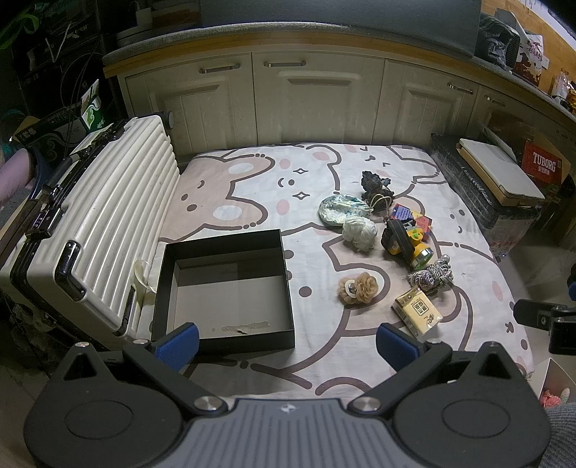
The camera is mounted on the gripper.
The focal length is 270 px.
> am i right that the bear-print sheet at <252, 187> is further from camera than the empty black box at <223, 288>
Yes
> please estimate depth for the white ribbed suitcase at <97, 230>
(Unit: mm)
Approximately 322 millimetres
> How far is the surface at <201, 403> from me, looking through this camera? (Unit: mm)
Approximately 60 millimetres
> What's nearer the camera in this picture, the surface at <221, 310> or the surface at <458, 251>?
The surface at <221, 310>
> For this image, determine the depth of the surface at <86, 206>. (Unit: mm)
Approximately 310 millimetres
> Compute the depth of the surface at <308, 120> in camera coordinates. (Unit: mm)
Approximately 688 millimetres
